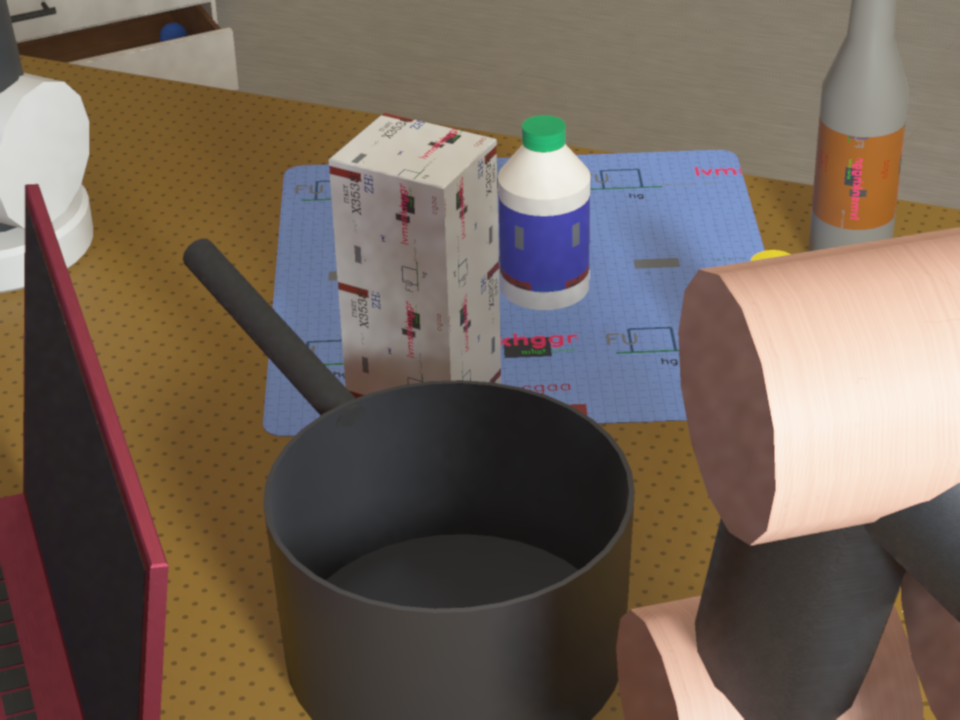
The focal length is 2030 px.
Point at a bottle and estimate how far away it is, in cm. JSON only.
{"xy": [544, 220], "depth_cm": 139.8}
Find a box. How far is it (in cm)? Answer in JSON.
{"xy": [416, 255], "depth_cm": 121.8}
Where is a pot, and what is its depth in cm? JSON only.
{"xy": [438, 540], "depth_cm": 123.0}
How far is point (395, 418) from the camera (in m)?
1.180
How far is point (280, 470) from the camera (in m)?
1.119
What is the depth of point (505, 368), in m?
1.383
